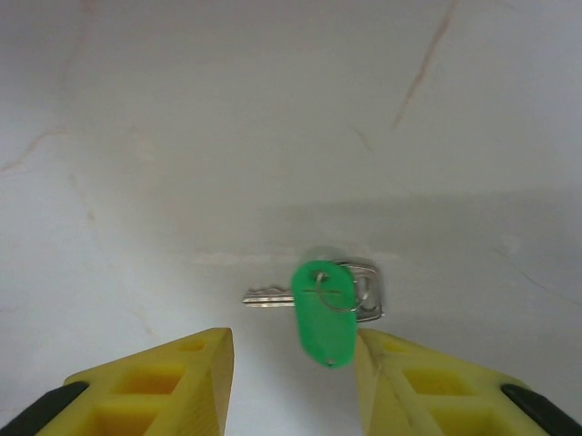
The green key at 323,313 and point 85,414: which one is nearer to the camera?
Point 85,414, by the look of it.
For this image, determine the depth of point 451,133.
Around 9.9 cm.
From the viewpoint of this shot, is point 270,281 under 8.9 cm away? Write 1 for yes and 0 for no.
0
Between point 361,39 and point 303,344, which is nearer the lens?
Point 361,39 is nearer the lens.
the depth at point 306,101?
It's roughly 10.6 cm from the lens.
From this vantage point, how far off is point 175,124?
Maybe 12.0 cm.
Based on this photo, what's the distance between point 270,281 and the green key at 323,313?
Best guess: 2.3 cm.
